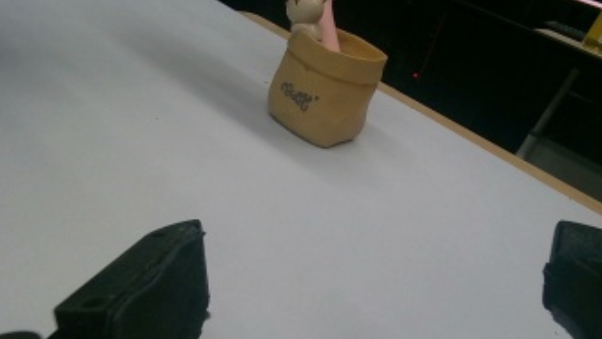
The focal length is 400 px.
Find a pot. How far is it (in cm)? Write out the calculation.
Location: (325, 84)
Endpoints: (277, 69), (369, 102)
Size in the image = √((369 - 277)² + (102 - 69)²) = 98 px
True size ≈ 7.8 cm
Depth = focal length · true size / size in the image = 400 · 7.8 / 98 = 31.8 cm
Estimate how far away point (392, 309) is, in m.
0.205
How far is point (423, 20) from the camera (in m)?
1.673
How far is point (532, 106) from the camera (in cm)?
153.4
